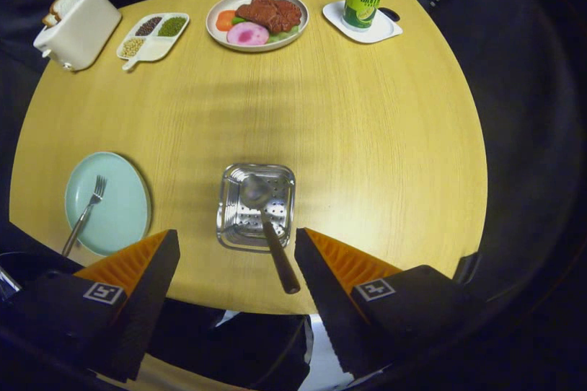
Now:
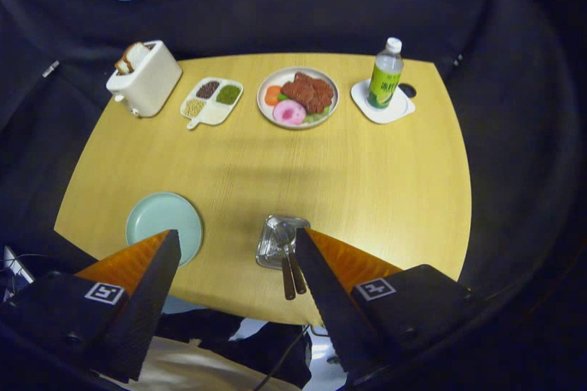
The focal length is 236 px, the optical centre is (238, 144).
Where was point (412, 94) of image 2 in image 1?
[395, 19]
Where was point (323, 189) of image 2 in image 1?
[303, 123]
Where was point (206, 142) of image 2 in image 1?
[147, 82]
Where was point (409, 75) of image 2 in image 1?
[388, 2]
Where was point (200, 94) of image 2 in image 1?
[139, 33]
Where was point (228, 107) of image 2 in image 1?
[172, 39]
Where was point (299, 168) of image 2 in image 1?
[267, 99]
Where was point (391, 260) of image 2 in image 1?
[405, 214]
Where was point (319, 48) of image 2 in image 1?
out of view
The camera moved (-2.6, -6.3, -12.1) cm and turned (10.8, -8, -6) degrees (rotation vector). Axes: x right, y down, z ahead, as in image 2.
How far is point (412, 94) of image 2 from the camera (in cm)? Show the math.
Same point in image 1: (395, 19)
Lens distortion: too large to triangulate
Depth ~ 47.1 cm
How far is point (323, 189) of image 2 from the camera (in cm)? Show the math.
Same point in image 1: (303, 123)
Lens distortion: too large to triangulate
Depth ~ 44.5 cm
